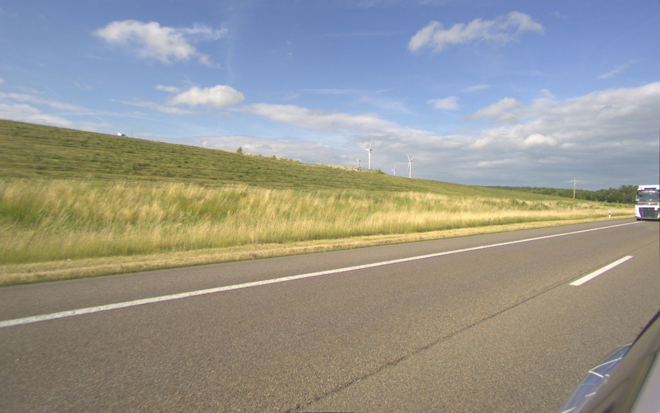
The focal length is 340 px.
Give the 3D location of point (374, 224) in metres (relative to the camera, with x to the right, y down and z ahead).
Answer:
(2.52, 1.07, 17.64)

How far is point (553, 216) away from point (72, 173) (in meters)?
44.8

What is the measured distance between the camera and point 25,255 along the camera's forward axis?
361 inches

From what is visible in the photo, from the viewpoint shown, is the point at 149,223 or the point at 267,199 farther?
the point at 267,199

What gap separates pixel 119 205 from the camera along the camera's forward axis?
18574 millimetres

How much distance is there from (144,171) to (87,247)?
1063 inches

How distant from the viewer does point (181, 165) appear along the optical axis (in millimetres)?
40938

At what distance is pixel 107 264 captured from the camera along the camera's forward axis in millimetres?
8454

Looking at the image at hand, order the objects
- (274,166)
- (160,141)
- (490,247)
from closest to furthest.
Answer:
(490,247), (274,166), (160,141)

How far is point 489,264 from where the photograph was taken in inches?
334

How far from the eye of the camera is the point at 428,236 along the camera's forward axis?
15719 millimetres

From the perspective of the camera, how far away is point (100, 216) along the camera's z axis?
54.2 feet

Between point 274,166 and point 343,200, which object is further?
point 274,166

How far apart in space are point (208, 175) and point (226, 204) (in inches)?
718

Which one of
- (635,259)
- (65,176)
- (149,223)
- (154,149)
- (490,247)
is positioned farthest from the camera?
(154,149)

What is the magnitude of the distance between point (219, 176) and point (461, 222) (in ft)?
90.2

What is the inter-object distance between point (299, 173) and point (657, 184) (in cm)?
4573

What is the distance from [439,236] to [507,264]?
7.59 m

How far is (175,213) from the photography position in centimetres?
1936

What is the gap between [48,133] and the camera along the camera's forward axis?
166ft

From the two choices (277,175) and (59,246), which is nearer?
(59,246)

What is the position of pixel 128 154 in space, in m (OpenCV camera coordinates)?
(-25.06, -5.83, 43.30)

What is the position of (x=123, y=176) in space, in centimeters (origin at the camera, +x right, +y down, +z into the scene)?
(-1754, -221, 2962)
